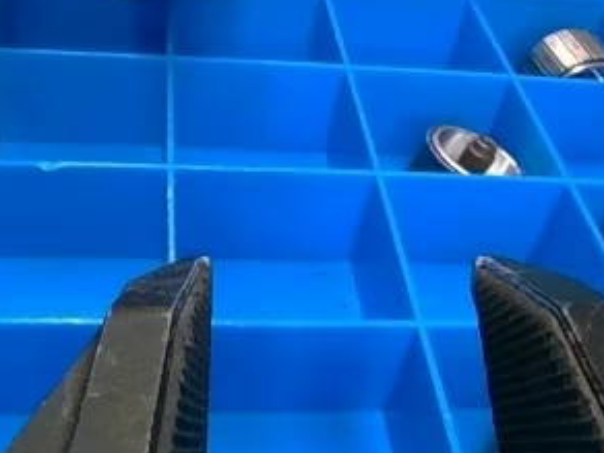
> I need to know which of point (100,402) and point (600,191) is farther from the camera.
point (600,191)
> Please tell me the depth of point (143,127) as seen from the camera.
0.241 m
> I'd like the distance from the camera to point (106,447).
0.064 m
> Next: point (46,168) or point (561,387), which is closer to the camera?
point (561,387)
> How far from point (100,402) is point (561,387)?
0.041 m
